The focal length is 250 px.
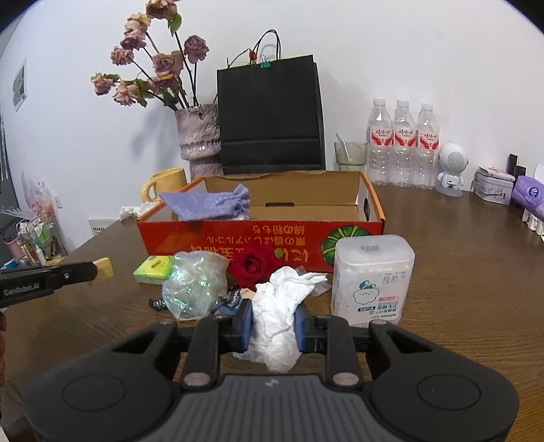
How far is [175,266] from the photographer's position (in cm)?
24.9

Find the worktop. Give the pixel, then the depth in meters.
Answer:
(459,289), 0.240 meters

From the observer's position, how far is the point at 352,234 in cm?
26.6

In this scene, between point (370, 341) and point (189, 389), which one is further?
point (370, 341)

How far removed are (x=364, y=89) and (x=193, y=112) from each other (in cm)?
44.7

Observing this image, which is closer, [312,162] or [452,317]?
[452,317]

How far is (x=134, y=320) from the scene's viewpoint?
0.25 metres

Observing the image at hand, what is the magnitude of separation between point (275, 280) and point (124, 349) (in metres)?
0.10

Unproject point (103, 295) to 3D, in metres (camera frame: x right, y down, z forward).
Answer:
(-0.241, 0.072, 0.298)

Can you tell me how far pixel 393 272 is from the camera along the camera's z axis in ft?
0.58

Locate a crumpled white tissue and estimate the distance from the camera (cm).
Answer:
[281, 308], 12.9 cm

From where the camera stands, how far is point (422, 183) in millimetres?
560

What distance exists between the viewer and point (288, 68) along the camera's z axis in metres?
0.47

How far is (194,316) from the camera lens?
24.1cm

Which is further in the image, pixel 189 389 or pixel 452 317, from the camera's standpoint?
pixel 452 317

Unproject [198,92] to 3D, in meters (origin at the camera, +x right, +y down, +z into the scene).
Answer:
(-0.229, -0.471, 0.656)

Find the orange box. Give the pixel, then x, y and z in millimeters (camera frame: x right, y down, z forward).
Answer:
(258, 240), at (-16, -6, 295)

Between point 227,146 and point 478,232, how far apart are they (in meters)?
0.60

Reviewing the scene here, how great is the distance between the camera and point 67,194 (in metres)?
1.11

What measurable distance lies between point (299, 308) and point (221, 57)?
0.76 metres
